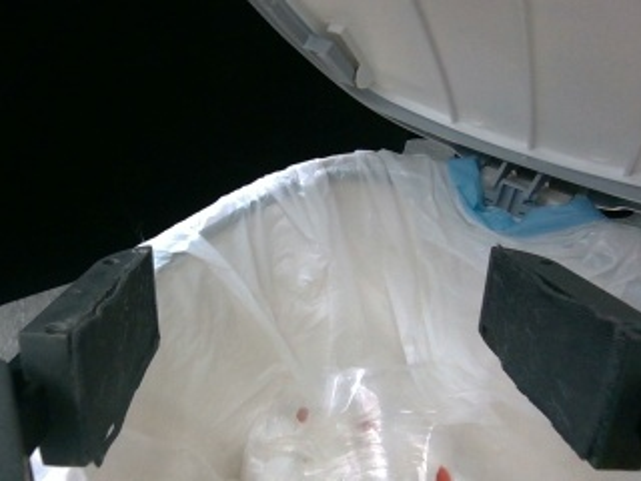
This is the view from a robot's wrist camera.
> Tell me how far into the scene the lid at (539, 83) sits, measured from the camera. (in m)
Roughly 0.140 m.
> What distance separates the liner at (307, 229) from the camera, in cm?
Roughly 22.7 cm.
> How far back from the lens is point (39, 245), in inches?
Roughly 42.9 in.
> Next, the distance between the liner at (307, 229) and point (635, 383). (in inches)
Roughly 6.7 in.
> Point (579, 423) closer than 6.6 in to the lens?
Yes.
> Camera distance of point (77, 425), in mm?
Roughly 64 mm.
